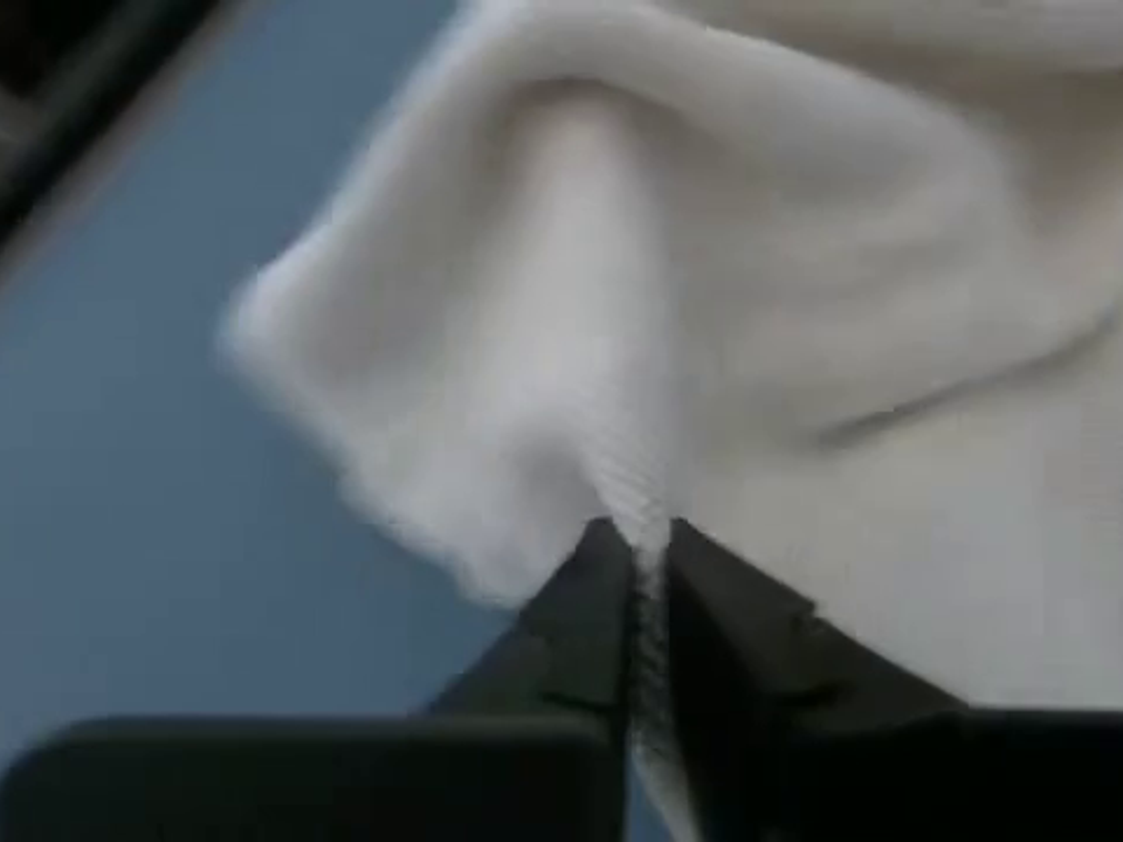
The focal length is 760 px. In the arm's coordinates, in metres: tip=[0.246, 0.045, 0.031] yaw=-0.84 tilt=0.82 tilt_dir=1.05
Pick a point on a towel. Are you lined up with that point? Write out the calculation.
Towel: at (815, 307)
Spot straight below the gripper: (689, 614)
Gap right in the picture ~ 0.030 m
Gap up in the picture ~ 0.053 m
Picture right, in the arm's axes = (cos(yaw), sin(yaw)) = (cos(-0.84), sin(-0.84)) = (0.667, -0.745)
Picture up, in the arm's axes = (-sin(yaw), cos(yaw)) = (0.745, 0.667)
Move = gap right * picture right + gap up * picture up = 0.030 * (0.667, -0.745) + 0.053 * (0.745, 0.667) = (0.059, 0.013) m
Target = tip + move = (0.246, 0.045) + (0.059, 0.013) = (0.305, 0.058) m
Distance to move = sqrt(0.059**2 + 0.013**2) = 0.060 m
Lined up (within 0.02 m)? 0.060 >= 0.02, so no
